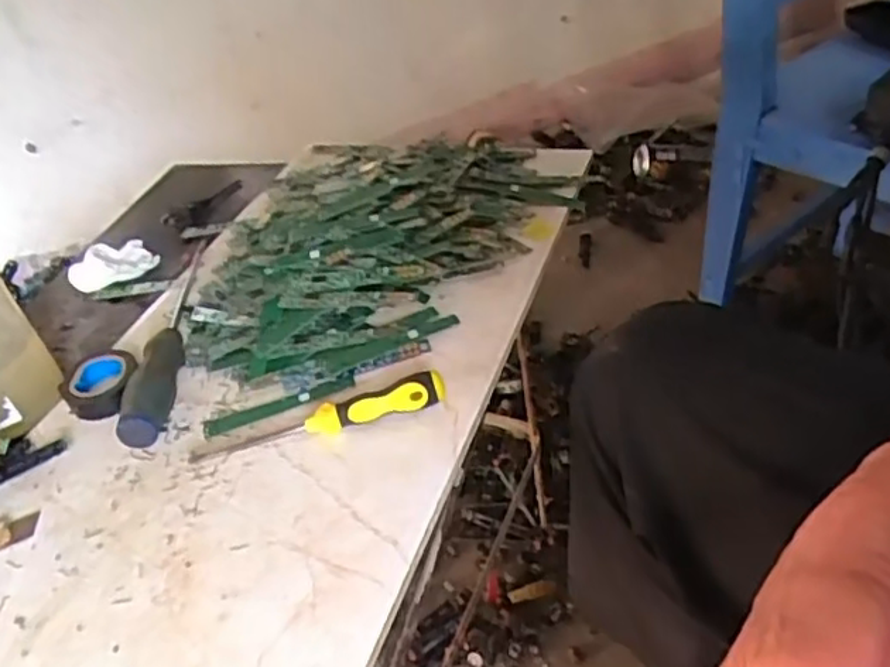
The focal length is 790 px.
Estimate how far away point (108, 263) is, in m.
0.696
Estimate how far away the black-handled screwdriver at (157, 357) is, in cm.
59.8
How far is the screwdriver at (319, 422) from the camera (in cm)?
48.5
